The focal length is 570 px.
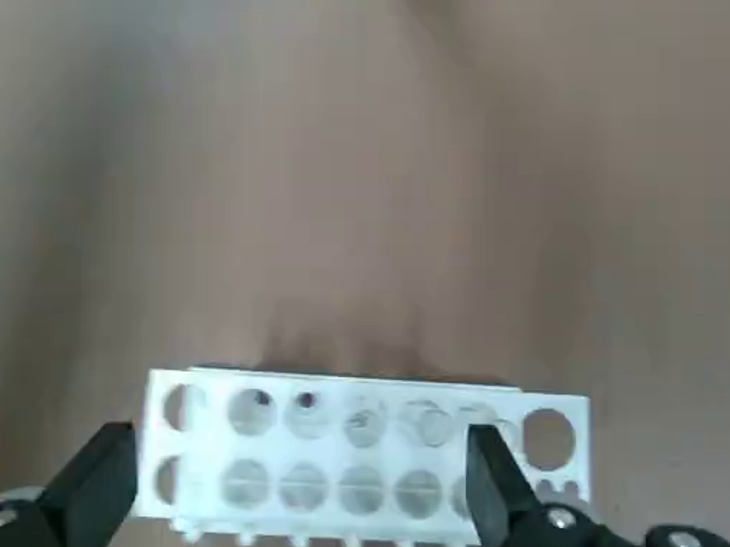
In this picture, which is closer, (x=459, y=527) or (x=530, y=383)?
(x=459, y=527)

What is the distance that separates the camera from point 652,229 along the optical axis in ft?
1.36

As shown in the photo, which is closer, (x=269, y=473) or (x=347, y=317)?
(x=269, y=473)

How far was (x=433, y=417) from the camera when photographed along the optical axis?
0.947ft

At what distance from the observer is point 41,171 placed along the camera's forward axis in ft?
1.23

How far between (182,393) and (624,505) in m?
0.29

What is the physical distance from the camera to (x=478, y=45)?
0.42 meters

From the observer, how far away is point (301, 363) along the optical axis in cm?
37.4

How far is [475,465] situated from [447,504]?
0.547 feet

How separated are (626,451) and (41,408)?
384mm

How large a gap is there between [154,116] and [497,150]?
248 millimetres

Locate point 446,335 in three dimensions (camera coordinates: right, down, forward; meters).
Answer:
(0.054, 0.042, 0.387)

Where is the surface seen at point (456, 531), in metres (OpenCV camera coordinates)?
(0.045, 0.127, 0.283)

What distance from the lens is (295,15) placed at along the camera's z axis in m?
0.41

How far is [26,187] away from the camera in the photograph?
1.220ft

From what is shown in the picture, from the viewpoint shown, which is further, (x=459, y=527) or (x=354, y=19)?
(x=354, y=19)

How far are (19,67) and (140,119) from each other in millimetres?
96

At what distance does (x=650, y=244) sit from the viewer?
413 mm

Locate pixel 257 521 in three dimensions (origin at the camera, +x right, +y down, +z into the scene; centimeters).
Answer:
(-5.3, 12.1, 27.5)

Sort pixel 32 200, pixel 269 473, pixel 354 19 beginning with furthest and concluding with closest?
pixel 354 19 → pixel 32 200 → pixel 269 473

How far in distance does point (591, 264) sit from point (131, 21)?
0.38m

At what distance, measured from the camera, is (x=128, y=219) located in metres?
0.38

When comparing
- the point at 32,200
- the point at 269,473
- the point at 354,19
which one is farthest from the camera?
the point at 354,19
